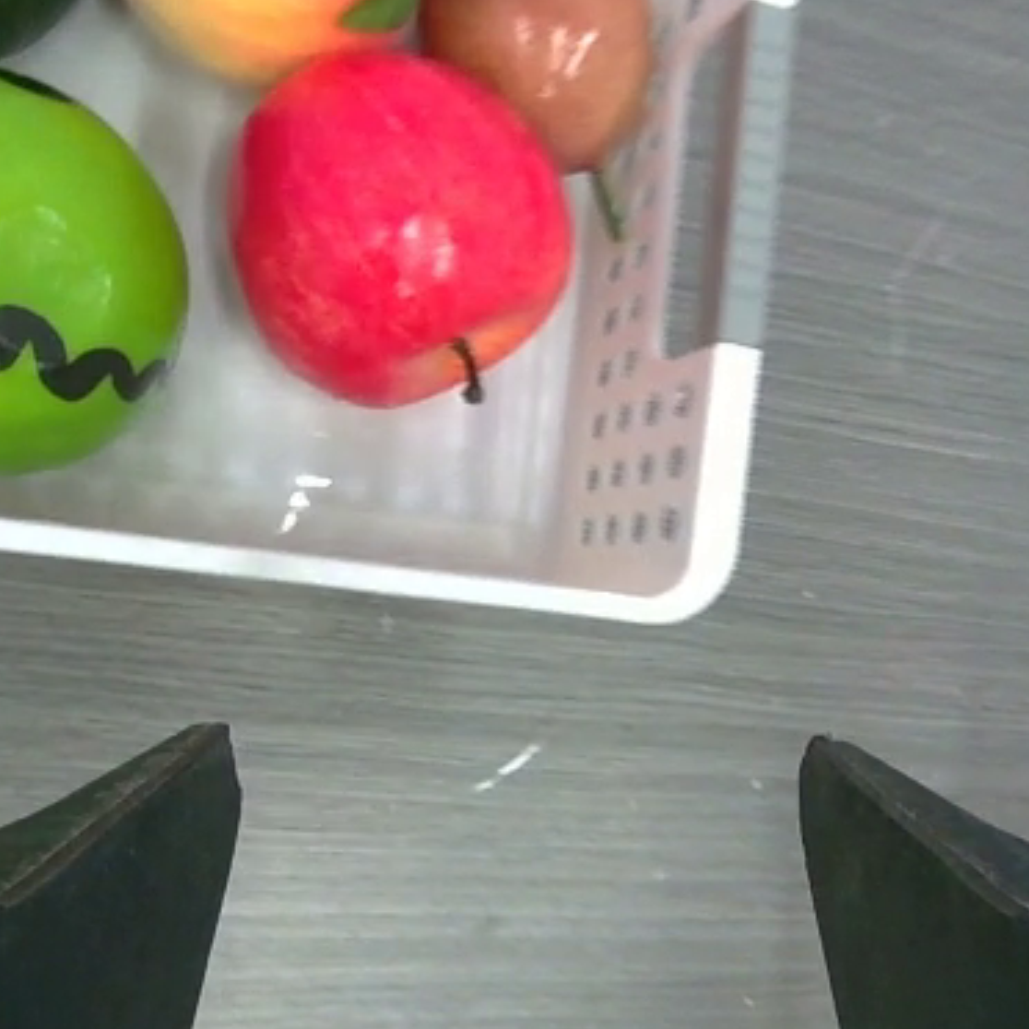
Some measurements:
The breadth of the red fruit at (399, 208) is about 77 mm.
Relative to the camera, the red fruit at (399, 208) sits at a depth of 228 mm.
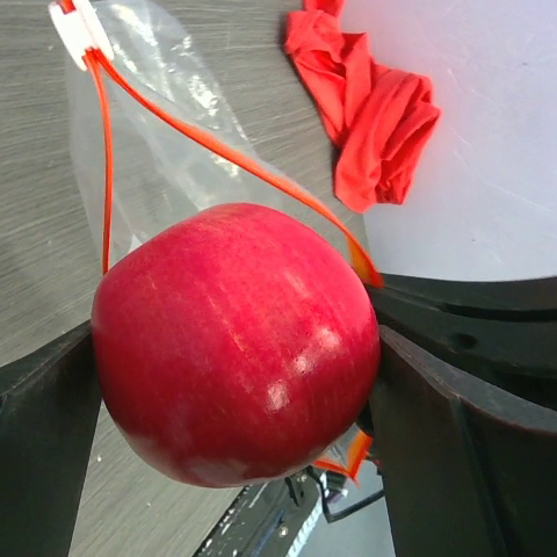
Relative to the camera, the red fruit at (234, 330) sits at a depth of 98 mm.
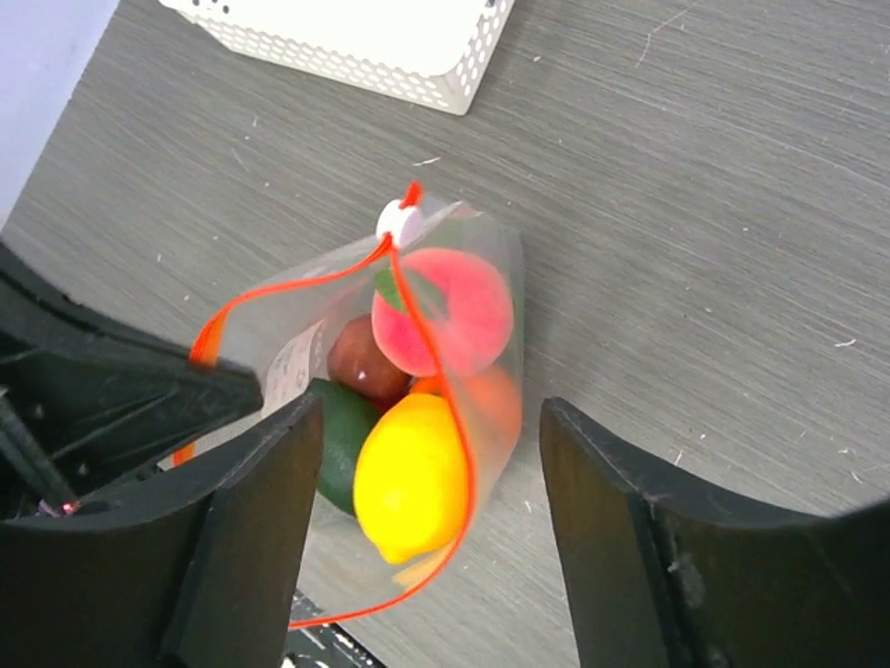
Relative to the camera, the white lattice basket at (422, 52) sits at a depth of 393 mm.
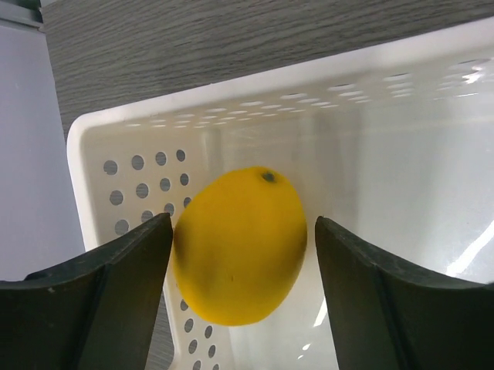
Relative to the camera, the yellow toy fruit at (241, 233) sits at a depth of 125 mm.
